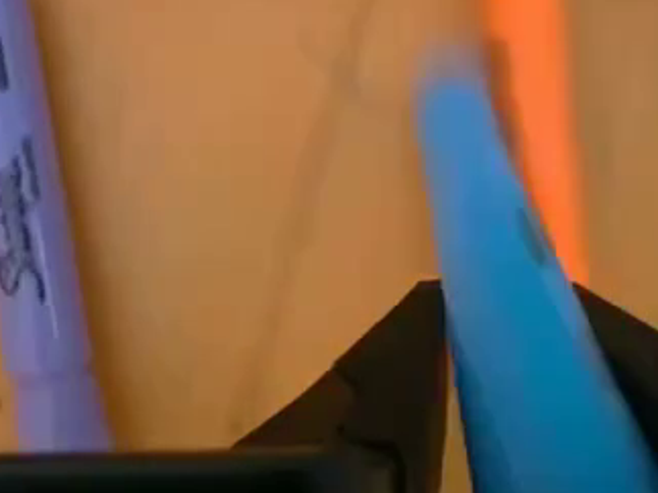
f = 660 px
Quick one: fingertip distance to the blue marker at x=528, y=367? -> The separation between the fingertips and the blue marker at x=528, y=367 measures 1.4 in.
